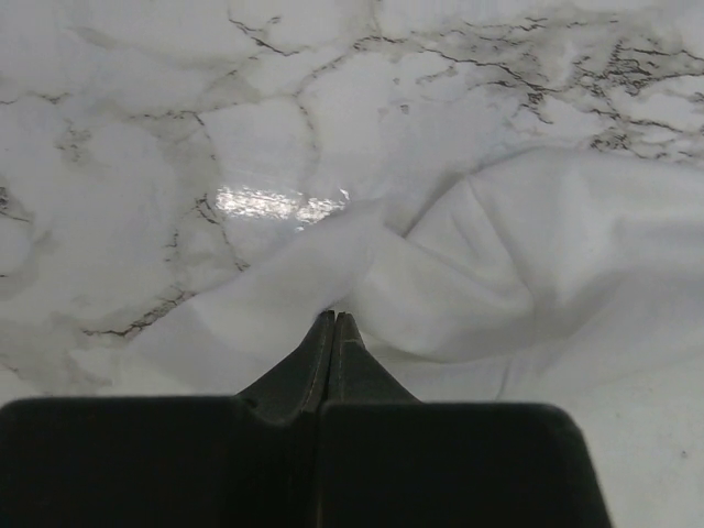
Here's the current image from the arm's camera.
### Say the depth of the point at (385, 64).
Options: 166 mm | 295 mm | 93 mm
166 mm

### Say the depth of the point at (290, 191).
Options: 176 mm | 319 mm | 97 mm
176 mm

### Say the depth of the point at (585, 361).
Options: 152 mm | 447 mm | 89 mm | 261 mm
152 mm

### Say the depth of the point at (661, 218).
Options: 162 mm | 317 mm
162 mm

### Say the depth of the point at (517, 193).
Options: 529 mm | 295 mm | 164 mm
164 mm

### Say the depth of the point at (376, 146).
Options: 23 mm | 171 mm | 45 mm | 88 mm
171 mm

